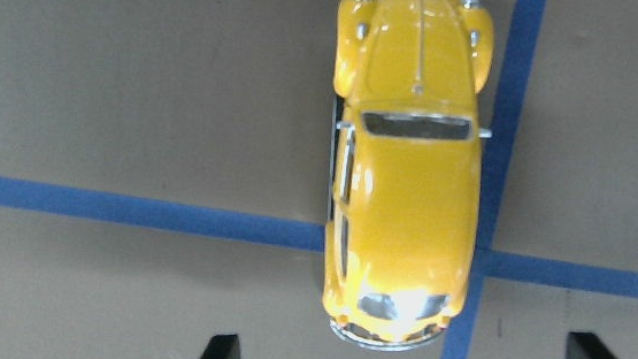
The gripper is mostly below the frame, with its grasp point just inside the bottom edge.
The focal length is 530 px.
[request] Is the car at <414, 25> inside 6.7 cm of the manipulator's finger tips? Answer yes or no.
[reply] no
